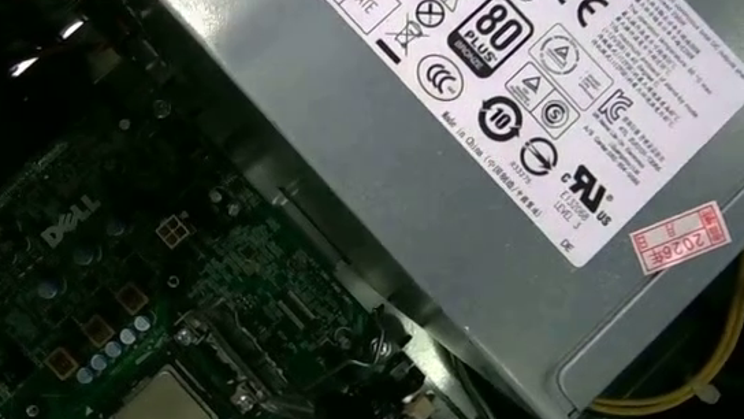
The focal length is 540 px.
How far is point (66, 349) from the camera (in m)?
0.210
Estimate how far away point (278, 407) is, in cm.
21.8
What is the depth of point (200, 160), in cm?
22.2
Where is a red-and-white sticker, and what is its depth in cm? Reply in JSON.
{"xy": [695, 232], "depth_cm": 8.3}
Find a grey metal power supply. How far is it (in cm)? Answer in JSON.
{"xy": [454, 163], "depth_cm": 8.2}
